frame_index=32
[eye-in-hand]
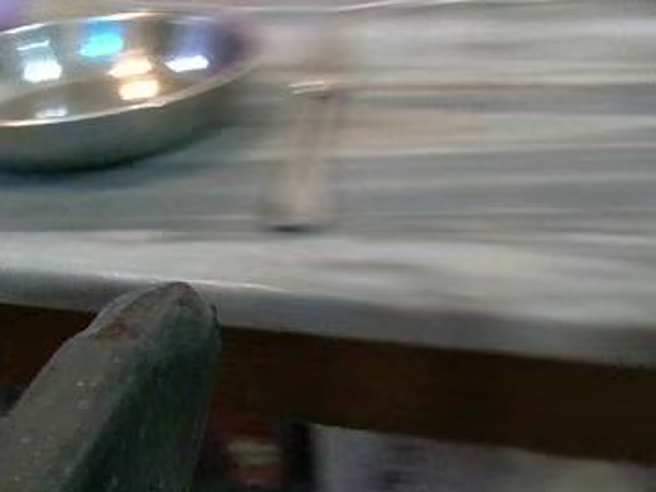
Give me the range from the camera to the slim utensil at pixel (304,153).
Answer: Approx. 314 mm.
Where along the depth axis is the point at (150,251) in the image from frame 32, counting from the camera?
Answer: Approx. 258 mm.
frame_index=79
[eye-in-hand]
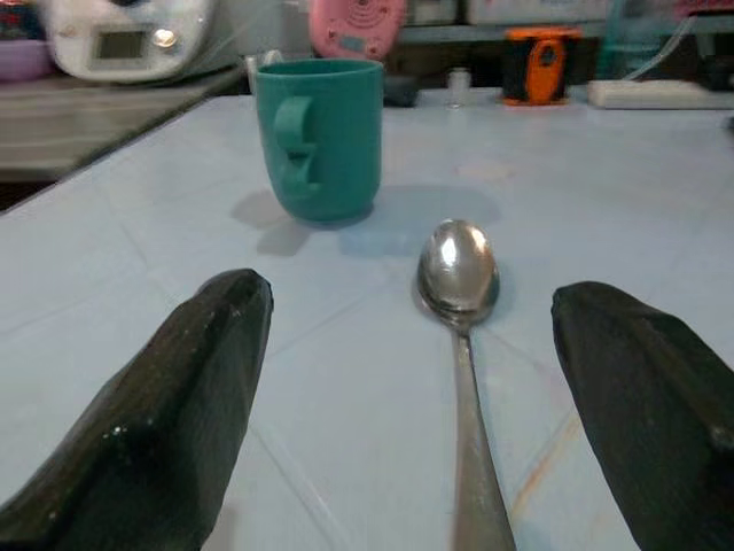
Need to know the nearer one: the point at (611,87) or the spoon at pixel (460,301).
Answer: The spoon at pixel (460,301).
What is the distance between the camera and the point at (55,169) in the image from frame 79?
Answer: Approx. 439 mm.
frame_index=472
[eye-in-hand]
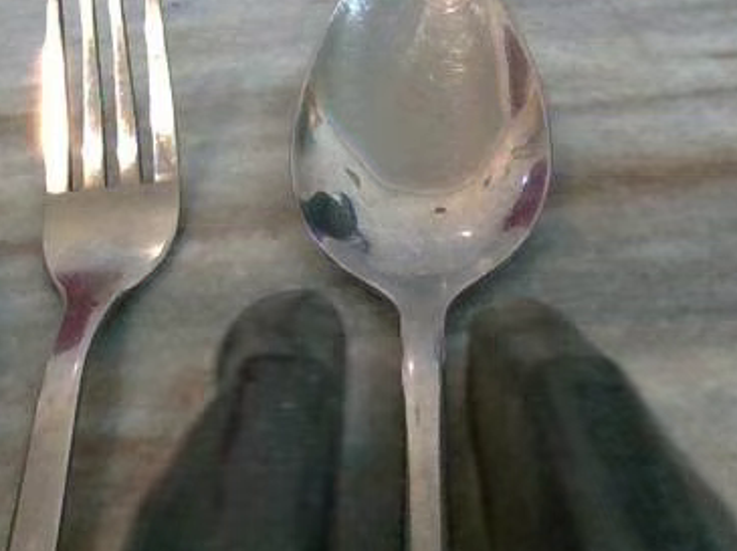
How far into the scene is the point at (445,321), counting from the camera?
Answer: Approx. 112 mm.
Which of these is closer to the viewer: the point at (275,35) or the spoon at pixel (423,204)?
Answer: The spoon at pixel (423,204).
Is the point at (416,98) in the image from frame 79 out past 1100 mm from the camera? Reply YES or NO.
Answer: NO.
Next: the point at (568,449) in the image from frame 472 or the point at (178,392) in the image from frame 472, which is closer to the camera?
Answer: The point at (568,449) in the image from frame 472.
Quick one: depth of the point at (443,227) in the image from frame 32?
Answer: Approx. 257 mm.
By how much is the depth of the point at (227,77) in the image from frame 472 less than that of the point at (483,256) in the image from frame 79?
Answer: 71 mm.
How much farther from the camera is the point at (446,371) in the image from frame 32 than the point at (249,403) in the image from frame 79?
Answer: 136 mm.
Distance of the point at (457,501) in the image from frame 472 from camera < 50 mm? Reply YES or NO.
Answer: NO.
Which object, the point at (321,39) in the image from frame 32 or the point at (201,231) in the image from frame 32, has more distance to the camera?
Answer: The point at (321,39) in the image from frame 32.
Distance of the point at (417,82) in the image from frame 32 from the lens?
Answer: Approx. 382 mm.
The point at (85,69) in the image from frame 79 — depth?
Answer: Approx. 772 mm.
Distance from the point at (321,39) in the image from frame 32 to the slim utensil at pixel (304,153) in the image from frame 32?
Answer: Approx. 164 mm.
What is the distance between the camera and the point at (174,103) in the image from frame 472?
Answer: Approx. 154 mm.
